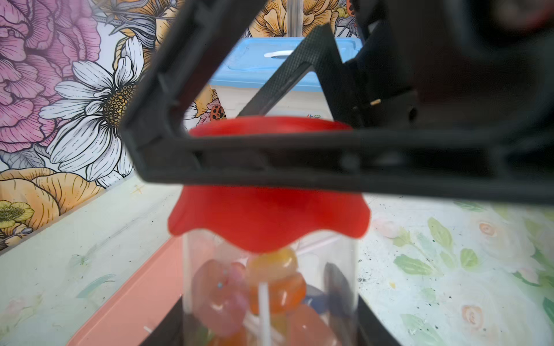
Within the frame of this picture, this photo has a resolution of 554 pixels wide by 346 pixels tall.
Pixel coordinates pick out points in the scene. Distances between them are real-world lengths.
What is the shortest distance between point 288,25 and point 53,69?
63.5 centimetres

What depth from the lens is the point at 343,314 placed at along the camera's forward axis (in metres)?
0.072

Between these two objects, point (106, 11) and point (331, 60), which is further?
point (106, 11)

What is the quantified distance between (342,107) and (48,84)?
1.668ft

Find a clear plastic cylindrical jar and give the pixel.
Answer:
(198, 251)

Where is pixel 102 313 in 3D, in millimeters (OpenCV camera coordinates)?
(-246, 200, 283)

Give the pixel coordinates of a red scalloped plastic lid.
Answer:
(270, 218)

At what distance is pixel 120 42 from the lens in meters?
0.391

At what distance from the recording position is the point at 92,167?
17.57 inches

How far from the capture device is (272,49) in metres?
0.466

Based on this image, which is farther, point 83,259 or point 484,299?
point 83,259

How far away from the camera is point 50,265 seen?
34.5 cm

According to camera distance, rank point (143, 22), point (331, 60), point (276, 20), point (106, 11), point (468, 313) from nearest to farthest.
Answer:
point (331, 60) < point (468, 313) < point (106, 11) < point (143, 22) < point (276, 20)

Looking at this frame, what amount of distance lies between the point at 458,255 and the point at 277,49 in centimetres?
50.8

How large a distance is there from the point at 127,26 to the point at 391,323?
65.2cm

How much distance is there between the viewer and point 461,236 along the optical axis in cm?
32.5

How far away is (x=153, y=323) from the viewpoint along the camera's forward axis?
0.899 ft

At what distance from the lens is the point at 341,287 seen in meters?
0.079

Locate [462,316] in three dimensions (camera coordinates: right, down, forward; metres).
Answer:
(0.253, 0.185, 0.256)
